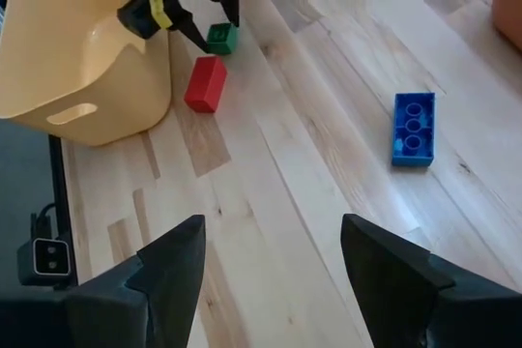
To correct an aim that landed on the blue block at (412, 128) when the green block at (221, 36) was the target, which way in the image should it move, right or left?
Left
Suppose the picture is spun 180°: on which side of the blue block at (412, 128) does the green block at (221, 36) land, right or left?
Right
